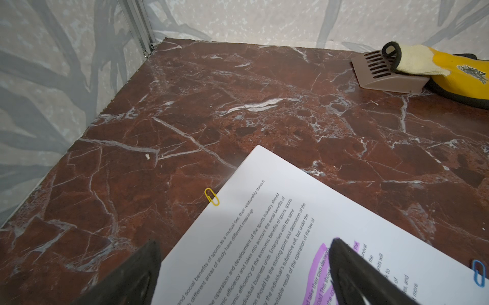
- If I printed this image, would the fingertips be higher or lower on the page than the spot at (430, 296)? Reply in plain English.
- The fingertips are higher in the image.
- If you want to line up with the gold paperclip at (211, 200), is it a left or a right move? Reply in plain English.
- To center on the gold paperclip at (211, 200), the arm must translate left.
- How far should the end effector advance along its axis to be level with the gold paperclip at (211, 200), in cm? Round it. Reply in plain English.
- Moving straight along its axis, the tool tip reaches the level of the gold paperclip at (211, 200) after 7 cm.
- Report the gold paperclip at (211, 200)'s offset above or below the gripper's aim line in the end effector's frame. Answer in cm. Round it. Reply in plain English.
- In the tool frame, the vertical correction needed to align with the gold paperclip at (211, 200) is 3 cm down.
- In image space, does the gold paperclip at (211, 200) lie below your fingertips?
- No.
